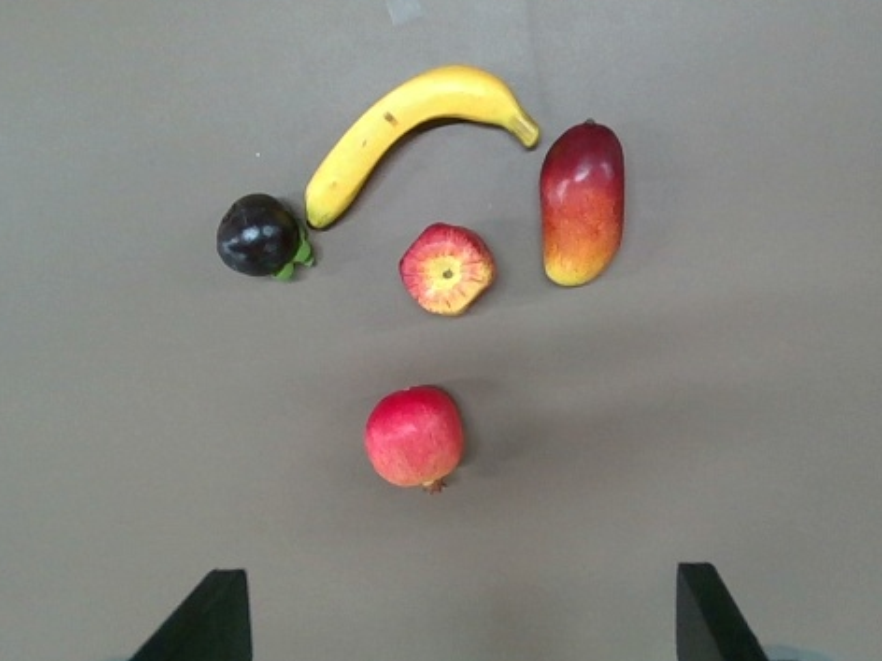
> displacement to the apple at pixel (447, 267), fingertip origin, gripper axes
(Unit: cm) Leave out the unit. Count right and down and forward as positive.
(-3.9, -6.0, 37.0)
> How far must the arm move sideways so the gripper is aligned with the banana at pixel (393, 118) (cm)? Leave out the unit. Positive means right.
-7.9
> What forward advance puts the fingertips level with the banana at pixel (393, 118) (cm)? Leave out the unit.
38.2
